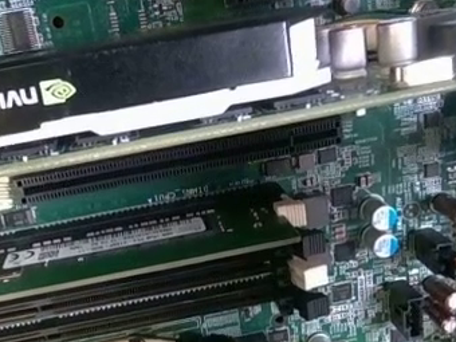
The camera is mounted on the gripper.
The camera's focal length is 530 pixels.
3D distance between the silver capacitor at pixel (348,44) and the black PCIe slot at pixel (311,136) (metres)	0.056
